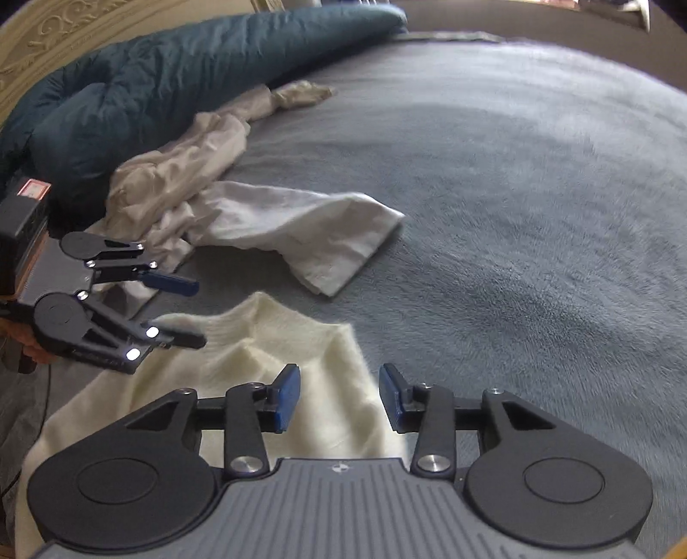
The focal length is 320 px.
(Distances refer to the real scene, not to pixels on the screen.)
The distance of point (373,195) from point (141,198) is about 39.6 cm.
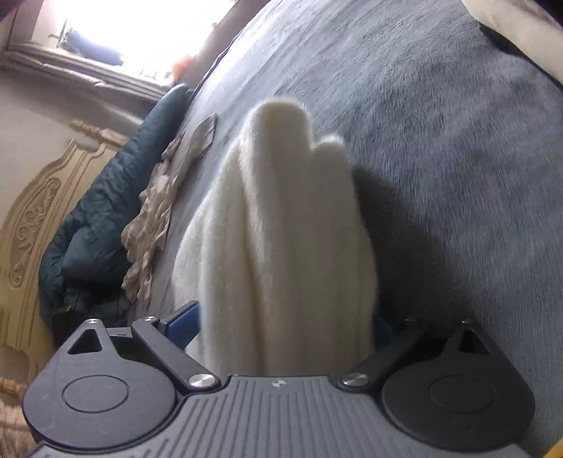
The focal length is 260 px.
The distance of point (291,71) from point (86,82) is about 225.7 cm.
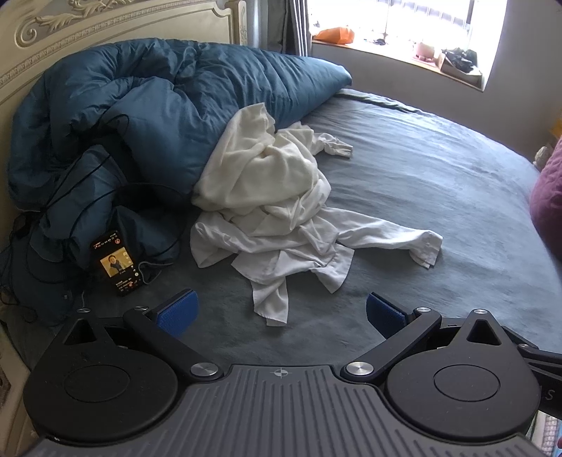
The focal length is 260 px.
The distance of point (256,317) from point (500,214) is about 92.2 cm.
